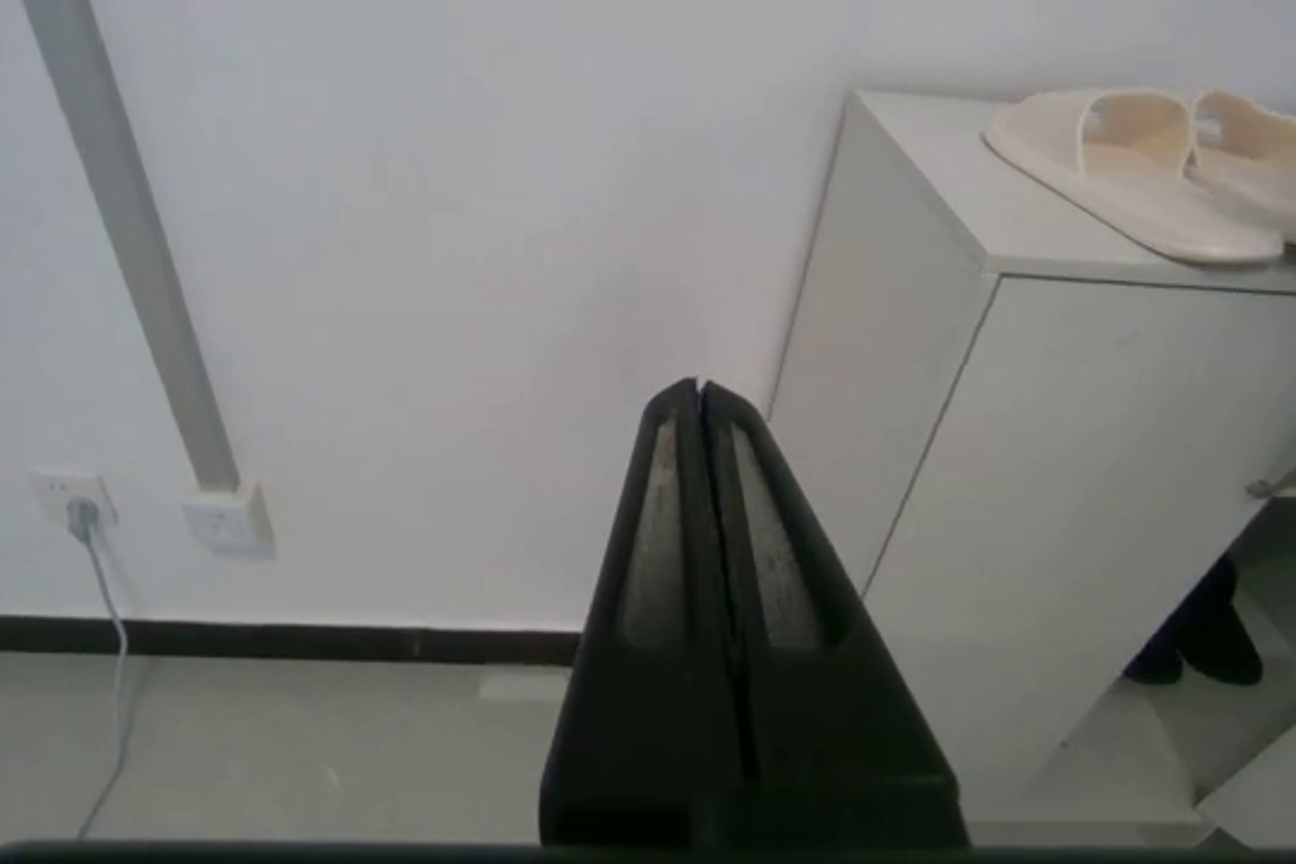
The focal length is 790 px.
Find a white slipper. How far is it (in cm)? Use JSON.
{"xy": [1100, 142], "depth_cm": 48.8}
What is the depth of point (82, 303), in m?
0.698
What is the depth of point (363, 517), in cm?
87.0
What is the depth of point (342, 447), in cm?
81.0
